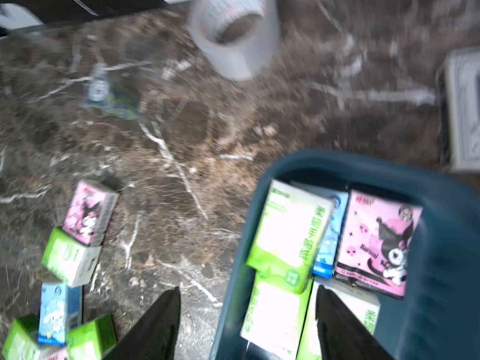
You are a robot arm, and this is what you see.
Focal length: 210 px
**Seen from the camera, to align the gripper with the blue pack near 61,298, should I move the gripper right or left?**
Left.

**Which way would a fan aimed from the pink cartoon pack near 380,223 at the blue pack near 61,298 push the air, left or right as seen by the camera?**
Left.

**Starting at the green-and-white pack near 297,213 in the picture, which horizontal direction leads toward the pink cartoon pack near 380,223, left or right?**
Right.

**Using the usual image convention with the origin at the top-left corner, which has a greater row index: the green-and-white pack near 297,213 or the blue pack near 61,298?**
The blue pack.

